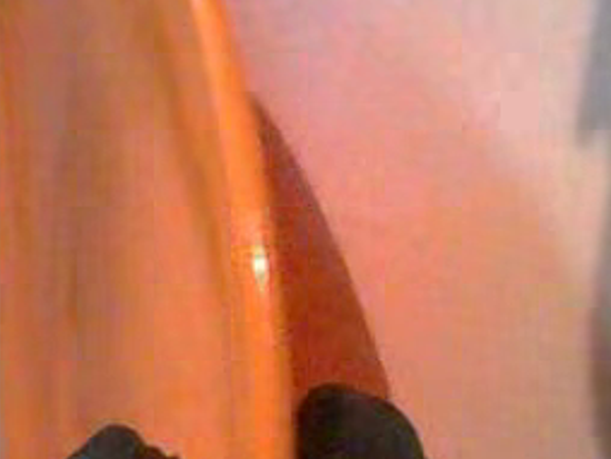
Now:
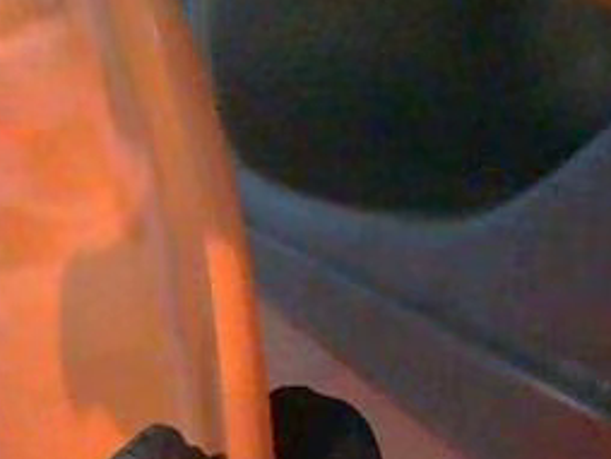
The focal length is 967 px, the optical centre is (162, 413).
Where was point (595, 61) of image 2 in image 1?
out of view
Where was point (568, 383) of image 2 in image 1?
out of view
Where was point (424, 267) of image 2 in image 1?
out of view
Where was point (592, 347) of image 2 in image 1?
out of view
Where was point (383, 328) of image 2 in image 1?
out of view
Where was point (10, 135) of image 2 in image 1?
out of view
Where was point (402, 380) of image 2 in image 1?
out of view
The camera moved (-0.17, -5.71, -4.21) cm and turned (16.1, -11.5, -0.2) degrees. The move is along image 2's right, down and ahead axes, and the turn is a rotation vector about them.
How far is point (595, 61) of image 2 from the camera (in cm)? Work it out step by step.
Match in image 1: out of view, so can't triangulate
Estimated depth: about 36.2 cm
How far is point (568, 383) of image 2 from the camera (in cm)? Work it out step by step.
Match in image 1: out of view, so can't triangulate
Estimated depth: about 14.1 cm
